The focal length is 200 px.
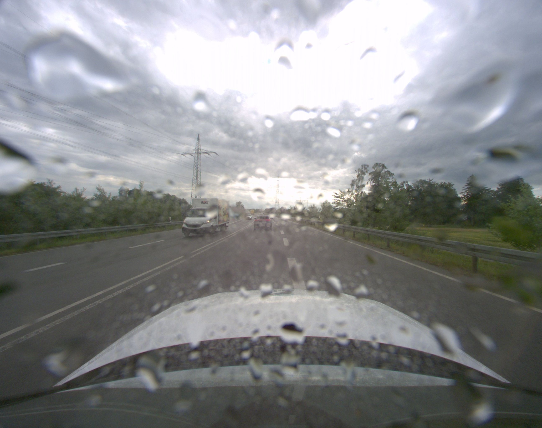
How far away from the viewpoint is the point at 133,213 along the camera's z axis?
914 inches

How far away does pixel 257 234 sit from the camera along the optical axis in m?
15.5

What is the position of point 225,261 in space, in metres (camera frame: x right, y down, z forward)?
(-1.61, 1.55, 6.60)

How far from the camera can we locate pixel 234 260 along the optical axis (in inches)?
265

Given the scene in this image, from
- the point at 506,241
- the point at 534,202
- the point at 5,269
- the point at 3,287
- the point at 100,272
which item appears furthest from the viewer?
the point at 506,241

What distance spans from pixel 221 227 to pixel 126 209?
13609 millimetres

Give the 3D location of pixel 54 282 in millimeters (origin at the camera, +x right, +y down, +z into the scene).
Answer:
(-5056, 1570, 4661)

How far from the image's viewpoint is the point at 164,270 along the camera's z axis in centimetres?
574

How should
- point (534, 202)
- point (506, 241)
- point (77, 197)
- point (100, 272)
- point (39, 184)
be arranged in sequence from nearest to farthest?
1. point (100, 272)
2. point (534, 202)
3. point (506, 241)
4. point (39, 184)
5. point (77, 197)

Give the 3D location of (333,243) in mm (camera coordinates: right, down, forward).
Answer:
(3029, 1542, 10427)

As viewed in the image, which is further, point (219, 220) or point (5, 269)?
point (219, 220)

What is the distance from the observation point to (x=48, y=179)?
49.0 ft

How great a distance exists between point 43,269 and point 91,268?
1.53m

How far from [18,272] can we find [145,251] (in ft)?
11.5

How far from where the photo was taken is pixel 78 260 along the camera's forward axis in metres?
7.22

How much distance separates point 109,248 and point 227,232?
858 centimetres

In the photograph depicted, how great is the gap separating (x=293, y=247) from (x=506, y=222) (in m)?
9.27

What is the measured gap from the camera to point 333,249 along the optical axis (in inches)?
344

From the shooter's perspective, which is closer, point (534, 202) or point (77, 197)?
point (534, 202)

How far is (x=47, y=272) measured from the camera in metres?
5.66

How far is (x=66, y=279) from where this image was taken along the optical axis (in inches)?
193

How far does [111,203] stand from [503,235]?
93.7 ft

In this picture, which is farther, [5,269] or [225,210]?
[225,210]
